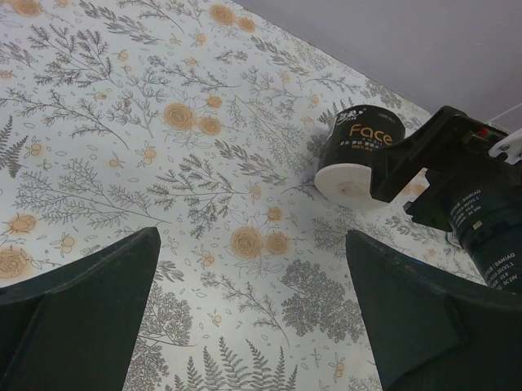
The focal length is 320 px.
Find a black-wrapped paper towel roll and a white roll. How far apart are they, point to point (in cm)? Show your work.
Black-wrapped paper towel roll: pixel (364, 128), depth: about 39.4 cm
White roll: pixel (343, 182), depth: about 40.0 cm
Difference in the image plane: about 7.2 cm
Depth difference = 40.0 - 39.4 = 0.6 cm
Distance = sqrt(difference in the image plane^2 + depth difference^2) = sqrt(7.2^2 + 0.6^2) = 7.2 cm
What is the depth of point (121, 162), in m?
0.366
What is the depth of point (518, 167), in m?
0.247
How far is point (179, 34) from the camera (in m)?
0.451
